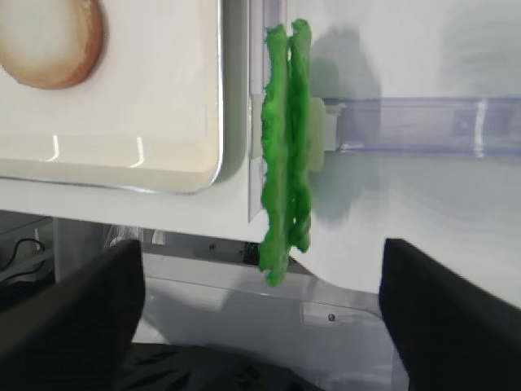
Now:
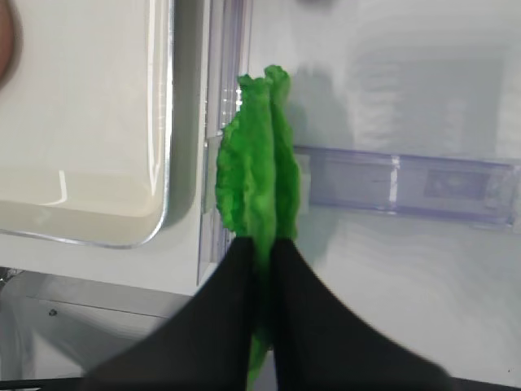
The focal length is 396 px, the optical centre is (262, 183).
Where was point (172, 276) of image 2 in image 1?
[229, 223]
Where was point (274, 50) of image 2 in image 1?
[307, 15]
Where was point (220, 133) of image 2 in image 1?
[264, 91]
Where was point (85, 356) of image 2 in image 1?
[165, 326]
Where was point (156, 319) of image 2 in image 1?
[226, 291]
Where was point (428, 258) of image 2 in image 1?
[460, 196]
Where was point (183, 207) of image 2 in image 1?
[236, 162]
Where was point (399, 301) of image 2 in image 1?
[434, 239]
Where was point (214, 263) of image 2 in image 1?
[264, 210]
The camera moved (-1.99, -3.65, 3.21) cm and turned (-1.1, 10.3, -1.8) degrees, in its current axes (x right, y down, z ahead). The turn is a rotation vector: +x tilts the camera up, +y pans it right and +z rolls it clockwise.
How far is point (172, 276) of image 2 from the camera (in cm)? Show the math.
Match in image 1: (229, 223)
Lens distortion: small
Without the rotation = (229, 223) rotated by (1.1, -10.3, 1.8) degrees = (154, 214)
Disparity in y = 214 - 276 = -62 px
Pixels from centre = 214 - 183 = 31 px
Depth = (focal length * move down - pixels from centre * move ahead) / disparity = (396 * (-3.65) - 31 * 3.21) / (-62) = (-1445.4 - 99.51) / (-62) = -1544.91 / (-62) = 24.9 cm
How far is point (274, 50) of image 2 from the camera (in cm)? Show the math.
Match in image 1: (307, 15)
Lens distortion: small
Without the rotation = (307, 15) rotated by (1.1, -10.3, 1.8) degrees = (241, 7)
Disparity in y = 7 - 50 = -43 px
Pixels from centre = 7 - 183 = -176 px
Depth = (focal length * move down - pixels from centre * move ahead) / disparity = (396 * (-3.65) - (-176) * 3.21) / (-43) = (-1445.4 - (-564.96)) / (-43) = -880.44 / (-43) = 20.5 cm
